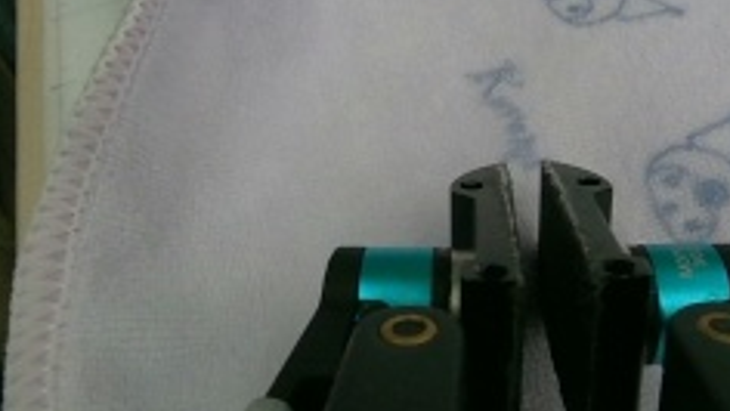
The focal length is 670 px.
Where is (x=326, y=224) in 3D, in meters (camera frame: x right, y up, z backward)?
(-0.006, -0.003, -0.118)

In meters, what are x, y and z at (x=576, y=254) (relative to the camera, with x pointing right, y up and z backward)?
(0.025, -0.006, -0.077)

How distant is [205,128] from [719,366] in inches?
4.01

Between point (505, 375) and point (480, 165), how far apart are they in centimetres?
5.1

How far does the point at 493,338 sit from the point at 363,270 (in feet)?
0.060

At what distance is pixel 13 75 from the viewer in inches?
11.05

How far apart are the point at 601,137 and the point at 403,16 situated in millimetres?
48

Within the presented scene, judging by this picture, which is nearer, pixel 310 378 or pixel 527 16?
pixel 310 378

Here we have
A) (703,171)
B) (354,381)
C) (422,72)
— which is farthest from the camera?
(422,72)

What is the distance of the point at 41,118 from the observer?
14.2 centimetres

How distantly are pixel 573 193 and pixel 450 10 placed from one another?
6.4cm

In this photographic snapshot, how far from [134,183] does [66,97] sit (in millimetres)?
29

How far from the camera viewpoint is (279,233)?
119mm

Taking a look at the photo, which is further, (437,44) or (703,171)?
(437,44)

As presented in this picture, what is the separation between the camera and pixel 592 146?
11.5cm

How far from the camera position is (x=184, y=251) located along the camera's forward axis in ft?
0.398

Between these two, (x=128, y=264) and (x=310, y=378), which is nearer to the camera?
(x=310, y=378)

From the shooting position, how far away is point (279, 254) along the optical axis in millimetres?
117

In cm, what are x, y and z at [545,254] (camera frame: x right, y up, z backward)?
(2.5, -0.7, -9.0)

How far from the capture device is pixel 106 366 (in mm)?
114

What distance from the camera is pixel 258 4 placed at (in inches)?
5.77

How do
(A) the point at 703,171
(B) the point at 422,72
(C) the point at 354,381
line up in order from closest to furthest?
(C) the point at 354,381
(A) the point at 703,171
(B) the point at 422,72

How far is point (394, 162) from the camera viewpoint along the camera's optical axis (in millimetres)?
122
